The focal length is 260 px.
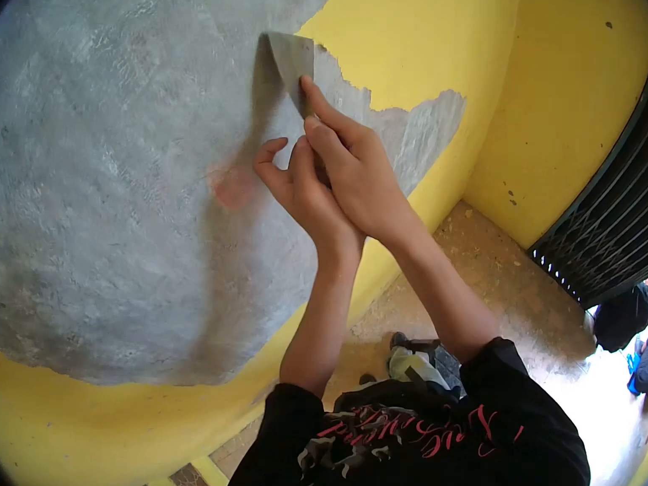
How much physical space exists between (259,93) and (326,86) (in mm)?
94

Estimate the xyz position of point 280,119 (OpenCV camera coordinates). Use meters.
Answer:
(-0.050, -0.139, 0.266)

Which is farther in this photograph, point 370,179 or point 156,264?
point 156,264

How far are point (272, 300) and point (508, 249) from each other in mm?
1774

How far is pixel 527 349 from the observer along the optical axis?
46.89 inches

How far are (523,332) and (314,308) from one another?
173.8 cm

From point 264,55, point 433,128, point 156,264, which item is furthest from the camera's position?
point 433,128

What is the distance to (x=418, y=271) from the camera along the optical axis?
227 mm

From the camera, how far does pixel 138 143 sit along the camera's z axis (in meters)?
0.155

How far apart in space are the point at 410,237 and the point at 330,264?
7.5cm

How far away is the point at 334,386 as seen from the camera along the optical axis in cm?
135.0

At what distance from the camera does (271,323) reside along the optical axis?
0.573 m

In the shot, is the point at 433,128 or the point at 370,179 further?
the point at 433,128

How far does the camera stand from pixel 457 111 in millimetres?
643

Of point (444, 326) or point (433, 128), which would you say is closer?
point (444, 326)

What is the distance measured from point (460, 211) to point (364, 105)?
1698 mm

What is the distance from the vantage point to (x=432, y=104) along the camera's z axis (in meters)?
0.499

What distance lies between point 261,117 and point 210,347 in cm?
42.2

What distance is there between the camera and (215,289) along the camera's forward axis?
1.153 ft

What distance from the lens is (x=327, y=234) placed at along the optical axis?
0.211 meters

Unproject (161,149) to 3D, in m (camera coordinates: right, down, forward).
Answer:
(-0.136, -0.077, 0.175)

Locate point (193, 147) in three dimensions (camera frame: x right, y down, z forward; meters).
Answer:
(-0.117, -0.085, 0.198)

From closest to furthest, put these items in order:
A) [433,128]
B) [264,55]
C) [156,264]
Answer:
[264,55]
[156,264]
[433,128]
